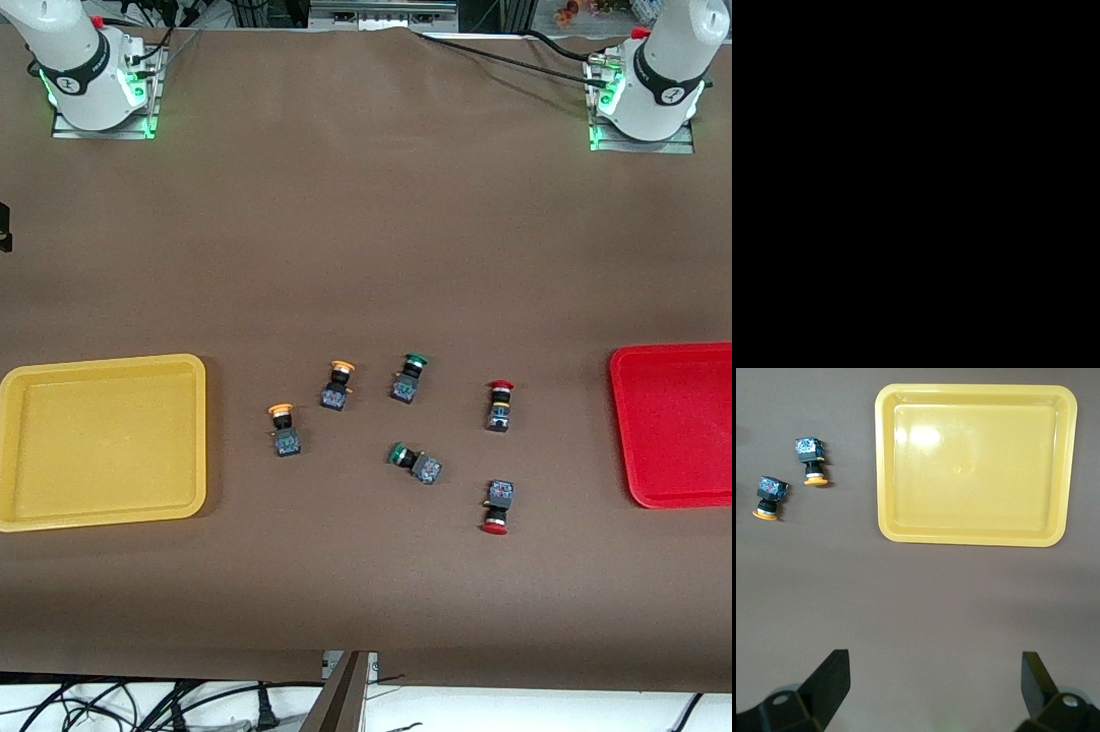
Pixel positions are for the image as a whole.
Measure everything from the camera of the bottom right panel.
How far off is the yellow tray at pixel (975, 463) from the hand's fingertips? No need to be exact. 17 inches
